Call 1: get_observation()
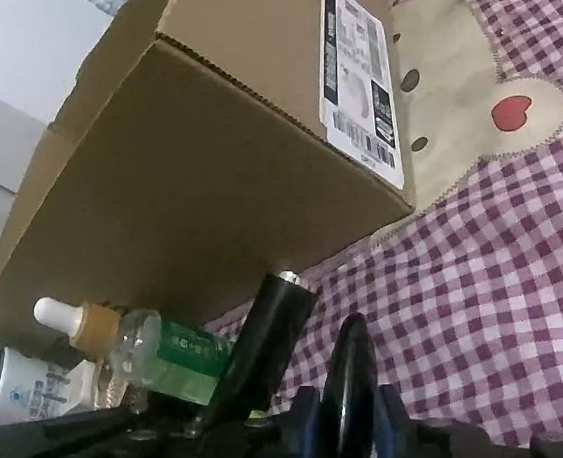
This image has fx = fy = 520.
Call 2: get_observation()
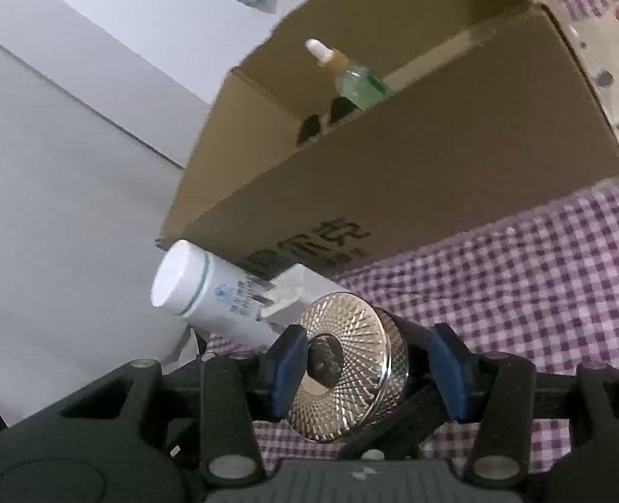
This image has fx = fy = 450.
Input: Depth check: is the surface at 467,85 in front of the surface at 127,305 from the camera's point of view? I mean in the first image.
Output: Yes.
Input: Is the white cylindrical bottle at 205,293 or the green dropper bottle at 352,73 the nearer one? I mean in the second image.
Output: The white cylindrical bottle.
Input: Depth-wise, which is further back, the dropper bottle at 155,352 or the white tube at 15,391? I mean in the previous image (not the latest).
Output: The white tube.
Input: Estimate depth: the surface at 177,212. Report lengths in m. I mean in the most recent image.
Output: 0.381 metres.
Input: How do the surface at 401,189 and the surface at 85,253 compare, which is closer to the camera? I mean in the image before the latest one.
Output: The surface at 401,189.
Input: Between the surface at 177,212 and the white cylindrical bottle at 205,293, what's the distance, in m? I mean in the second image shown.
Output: 0.099 metres.
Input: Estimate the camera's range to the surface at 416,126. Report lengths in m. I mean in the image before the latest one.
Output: 0.216 metres.
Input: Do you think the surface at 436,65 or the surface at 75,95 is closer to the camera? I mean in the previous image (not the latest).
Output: The surface at 436,65.
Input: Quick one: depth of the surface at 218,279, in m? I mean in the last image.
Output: 0.322 metres.
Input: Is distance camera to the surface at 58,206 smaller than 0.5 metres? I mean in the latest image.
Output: No.
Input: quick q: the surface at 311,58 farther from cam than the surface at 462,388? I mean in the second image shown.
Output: Yes.
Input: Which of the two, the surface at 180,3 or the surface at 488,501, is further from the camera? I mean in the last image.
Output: The surface at 180,3.
